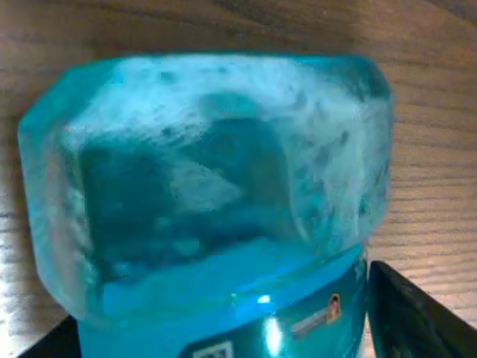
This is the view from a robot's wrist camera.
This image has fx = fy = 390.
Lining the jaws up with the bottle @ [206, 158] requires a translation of 0.4 centimeters left and 4.5 centimeters up.
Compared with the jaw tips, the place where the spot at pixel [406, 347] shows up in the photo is lower.
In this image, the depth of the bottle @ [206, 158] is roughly 6.5 centimeters.
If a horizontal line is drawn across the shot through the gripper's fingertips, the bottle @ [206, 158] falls above it.
